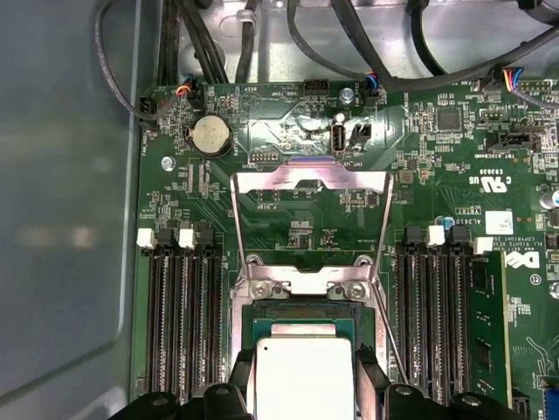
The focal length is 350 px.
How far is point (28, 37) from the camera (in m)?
0.114
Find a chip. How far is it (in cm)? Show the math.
Pixel: (447, 115)
Edges: (438, 119), (460, 119)
Size in the image = 460 − 438 = 22 px
Real size ≈ 1.1 cm
Depth = focal length × real size ÷ size in the image = 350 × 1.1 ÷ 22 = 17.5 cm
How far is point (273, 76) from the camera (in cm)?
20.1
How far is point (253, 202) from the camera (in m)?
0.179
